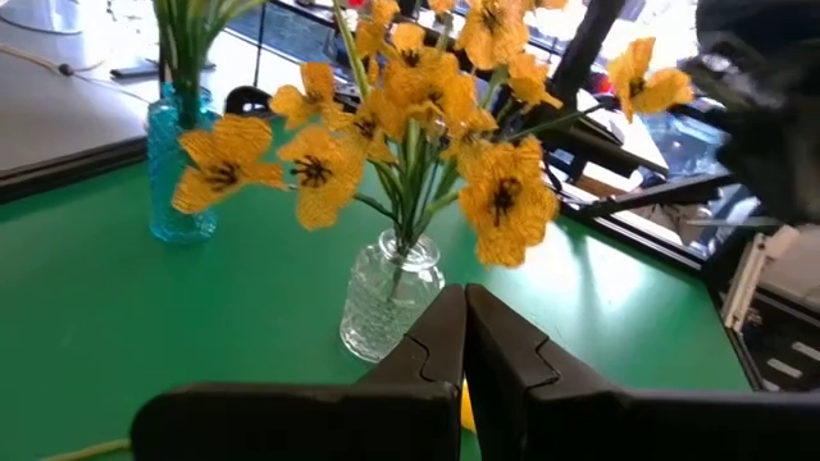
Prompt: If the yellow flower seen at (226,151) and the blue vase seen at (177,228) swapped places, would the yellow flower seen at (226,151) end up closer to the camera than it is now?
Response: no

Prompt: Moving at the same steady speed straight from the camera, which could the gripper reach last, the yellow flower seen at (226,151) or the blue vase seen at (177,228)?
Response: the blue vase

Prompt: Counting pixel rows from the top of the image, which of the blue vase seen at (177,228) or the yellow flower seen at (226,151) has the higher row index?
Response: the blue vase

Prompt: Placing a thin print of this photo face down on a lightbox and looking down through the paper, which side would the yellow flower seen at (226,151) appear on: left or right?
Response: right

